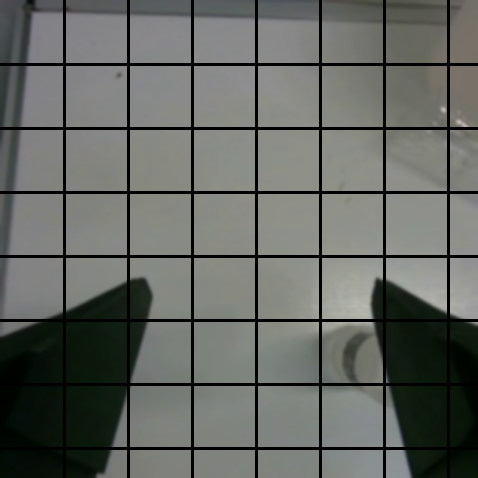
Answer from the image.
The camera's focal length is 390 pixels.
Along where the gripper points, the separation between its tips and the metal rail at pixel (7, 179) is 0.234 meters.
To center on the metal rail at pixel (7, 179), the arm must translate left.
